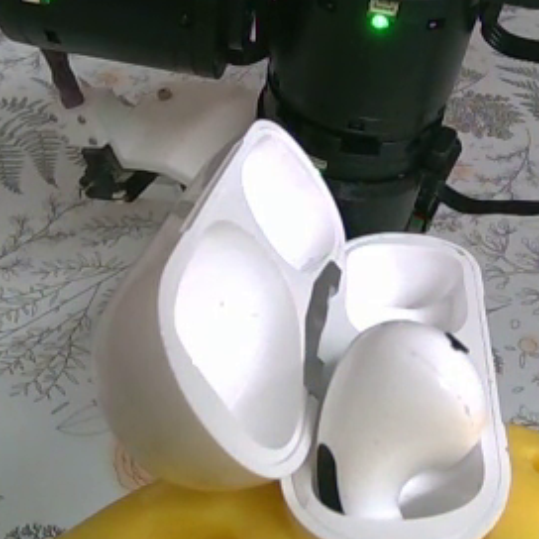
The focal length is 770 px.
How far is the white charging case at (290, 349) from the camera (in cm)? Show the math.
Real span: about 3.9 cm
Endpoints: (145, 251), (506, 495)
Apparent span = sqrt((506 - 145)^2 + (495 - 251)^2) = 436 px
Depth = focal length * real span / apparent span = 770 * 3.9 / 436 = 6.9 cm
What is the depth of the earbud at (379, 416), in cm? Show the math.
Real span: about 1.4 cm
Endpoints: (326, 395), (468, 452)
Apparent span = sqrt((468 - 326)^2 + (452 - 395)^2) = 153 px
Depth = focal length * real span / apparent span = 770 * 1.4 / 153 = 7.0 cm
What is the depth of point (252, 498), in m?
0.07
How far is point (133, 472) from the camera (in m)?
0.29
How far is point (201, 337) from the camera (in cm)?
6.6
